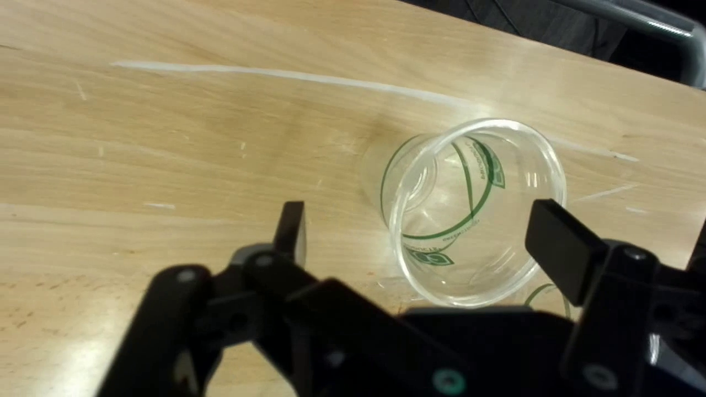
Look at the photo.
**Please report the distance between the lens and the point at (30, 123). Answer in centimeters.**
~22.6cm.

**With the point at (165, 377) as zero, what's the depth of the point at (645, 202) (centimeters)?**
~31.6cm.

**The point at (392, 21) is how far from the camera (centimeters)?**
~27.0cm.

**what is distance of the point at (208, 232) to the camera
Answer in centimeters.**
~26.9cm.

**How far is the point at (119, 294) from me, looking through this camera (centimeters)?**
~26.1cm.

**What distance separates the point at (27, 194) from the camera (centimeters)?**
~23.3cm.

